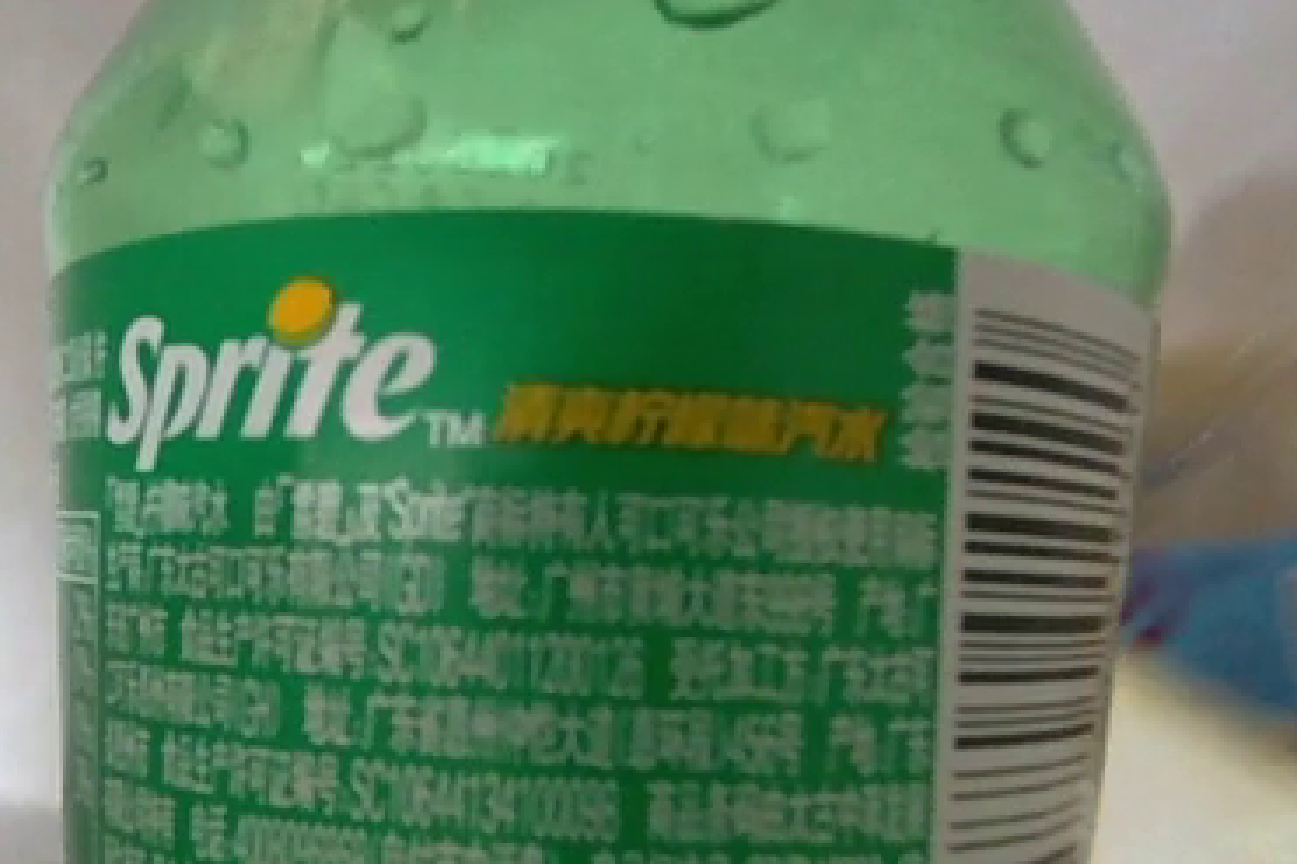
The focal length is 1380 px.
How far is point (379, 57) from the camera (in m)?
0.060
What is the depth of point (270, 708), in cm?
6.0
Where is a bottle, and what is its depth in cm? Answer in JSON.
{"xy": [613, 222], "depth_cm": 5.6}
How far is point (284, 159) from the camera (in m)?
0.060
